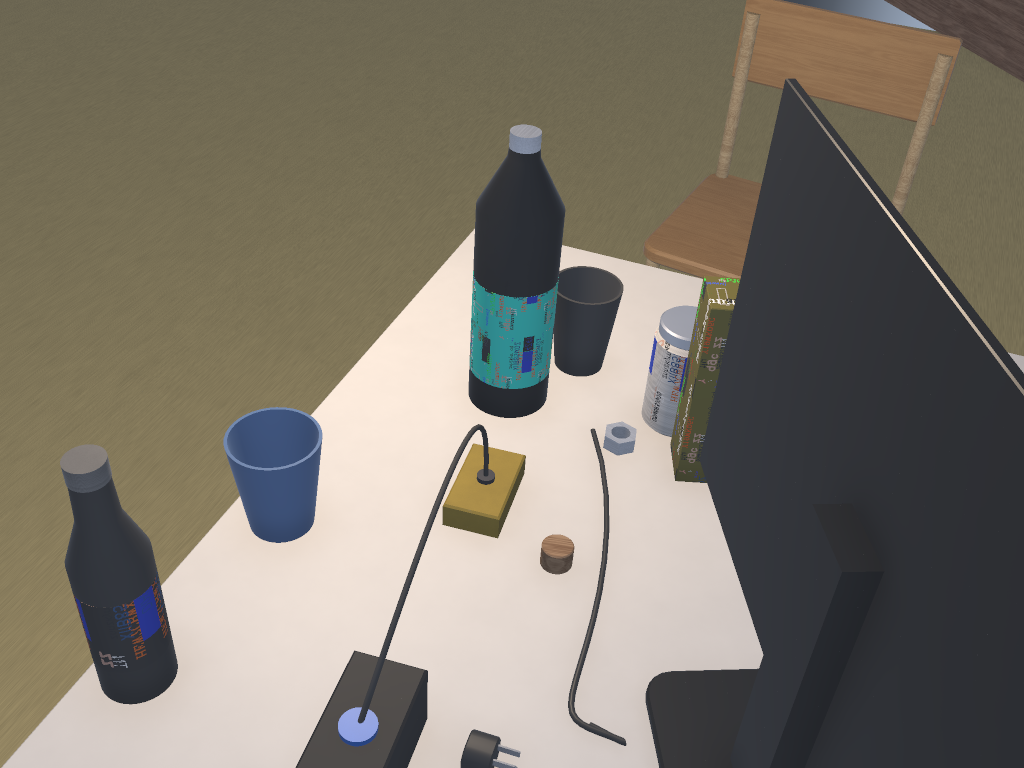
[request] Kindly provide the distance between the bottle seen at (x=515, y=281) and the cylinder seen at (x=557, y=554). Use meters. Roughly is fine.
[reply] 0.3
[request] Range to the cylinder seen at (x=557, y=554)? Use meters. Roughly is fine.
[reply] 0.9
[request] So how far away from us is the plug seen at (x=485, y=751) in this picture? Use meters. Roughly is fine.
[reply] 0.8
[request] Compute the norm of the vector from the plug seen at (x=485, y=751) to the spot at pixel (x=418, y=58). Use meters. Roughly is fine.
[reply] 3.6
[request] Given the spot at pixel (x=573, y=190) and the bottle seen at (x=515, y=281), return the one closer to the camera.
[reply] bottle seen at (x=515, y=281)
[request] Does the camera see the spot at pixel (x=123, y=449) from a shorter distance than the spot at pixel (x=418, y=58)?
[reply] yes
